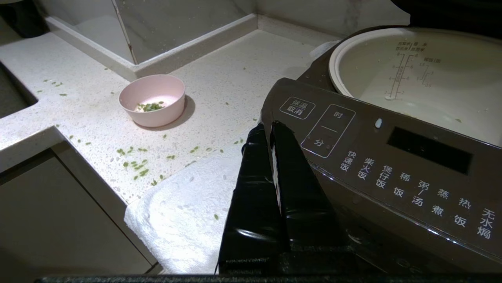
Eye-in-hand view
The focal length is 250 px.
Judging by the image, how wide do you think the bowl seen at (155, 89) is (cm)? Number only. 11.8
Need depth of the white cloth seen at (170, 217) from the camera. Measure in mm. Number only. 328
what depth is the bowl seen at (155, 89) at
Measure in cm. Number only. 50.5
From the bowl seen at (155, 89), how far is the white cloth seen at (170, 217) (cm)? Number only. 28.4
